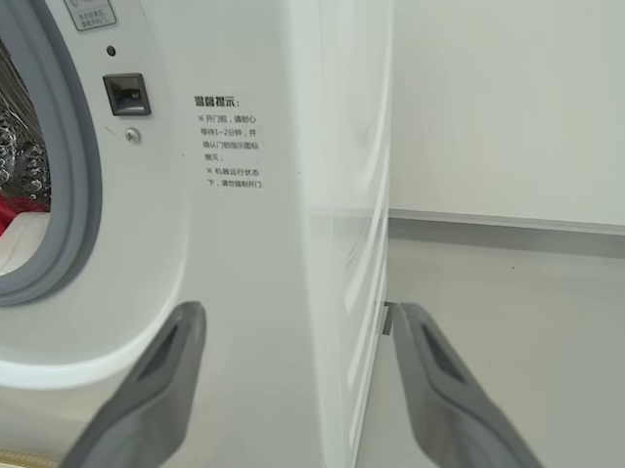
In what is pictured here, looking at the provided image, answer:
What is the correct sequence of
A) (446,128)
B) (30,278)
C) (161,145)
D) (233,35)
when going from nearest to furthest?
(233,35), (161,145), (30,278), (446,128)

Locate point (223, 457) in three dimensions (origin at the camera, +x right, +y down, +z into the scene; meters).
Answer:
(-0.075, 0.188, 0.384)

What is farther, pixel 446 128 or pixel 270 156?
pixel 446 128

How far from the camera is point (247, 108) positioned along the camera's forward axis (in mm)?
232

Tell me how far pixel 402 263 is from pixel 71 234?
0.71m

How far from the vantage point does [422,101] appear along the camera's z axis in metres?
0.81

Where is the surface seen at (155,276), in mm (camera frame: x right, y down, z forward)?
(-105, 28, 315)

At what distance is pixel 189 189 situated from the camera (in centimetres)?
25.8

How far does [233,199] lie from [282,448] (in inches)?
8.45

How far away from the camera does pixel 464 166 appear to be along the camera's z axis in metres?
0.84

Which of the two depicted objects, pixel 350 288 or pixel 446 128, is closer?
pixel 350 288

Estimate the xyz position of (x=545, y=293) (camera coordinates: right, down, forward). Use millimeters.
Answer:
(387, 100, 831)

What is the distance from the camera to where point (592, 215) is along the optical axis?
0.84m

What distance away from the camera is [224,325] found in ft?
1.00

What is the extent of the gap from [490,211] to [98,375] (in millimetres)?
714

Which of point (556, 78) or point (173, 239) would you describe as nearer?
point (173, 239)

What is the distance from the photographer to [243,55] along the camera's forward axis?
22.0cm

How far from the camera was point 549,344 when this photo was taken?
0.72m

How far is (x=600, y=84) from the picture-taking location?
0.74 m

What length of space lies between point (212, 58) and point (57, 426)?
0.37m

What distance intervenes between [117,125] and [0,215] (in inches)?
9.30

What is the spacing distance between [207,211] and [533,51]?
2.107 ft

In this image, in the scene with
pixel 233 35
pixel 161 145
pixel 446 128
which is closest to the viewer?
pixel 233 35
